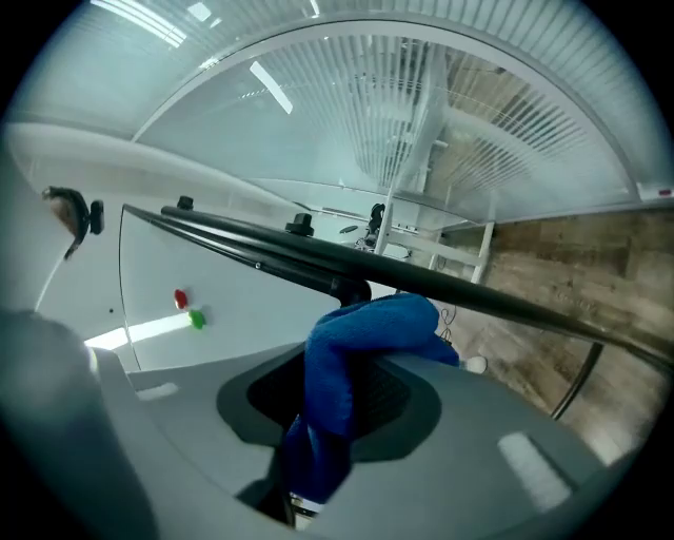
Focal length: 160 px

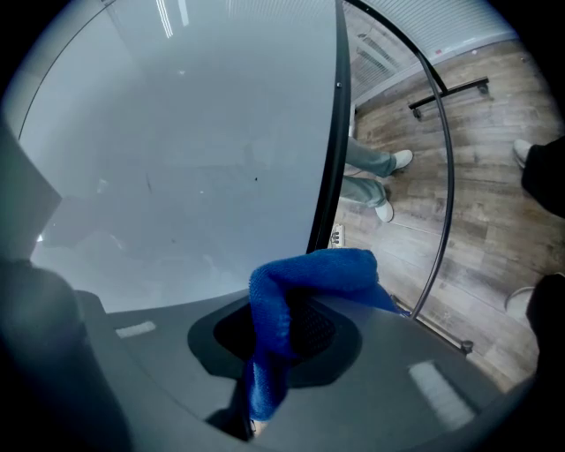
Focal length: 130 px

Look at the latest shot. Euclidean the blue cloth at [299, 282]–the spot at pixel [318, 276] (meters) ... 0.012
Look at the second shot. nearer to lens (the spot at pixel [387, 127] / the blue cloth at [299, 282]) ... blue cloth at [299, 282]
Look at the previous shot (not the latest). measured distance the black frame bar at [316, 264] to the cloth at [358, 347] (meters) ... 0.069
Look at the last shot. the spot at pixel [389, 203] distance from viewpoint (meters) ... 0.743
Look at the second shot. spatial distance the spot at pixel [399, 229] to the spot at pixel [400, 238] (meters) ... 0.061
